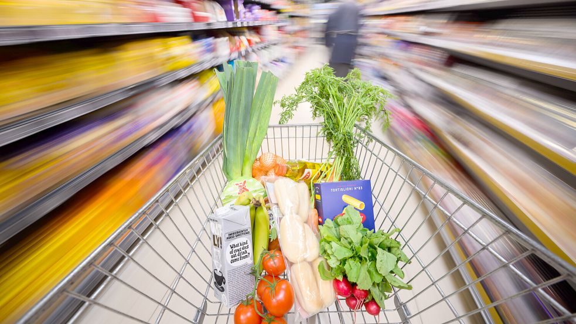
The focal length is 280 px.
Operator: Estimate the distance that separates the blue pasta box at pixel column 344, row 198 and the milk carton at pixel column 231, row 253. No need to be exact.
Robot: Around 27 cm.
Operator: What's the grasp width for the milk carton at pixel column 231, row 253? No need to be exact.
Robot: Around 7 cm.
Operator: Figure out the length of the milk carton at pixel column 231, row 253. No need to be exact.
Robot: Around 19 cm.
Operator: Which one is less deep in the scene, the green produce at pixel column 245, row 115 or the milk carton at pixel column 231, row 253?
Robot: The milk carton.
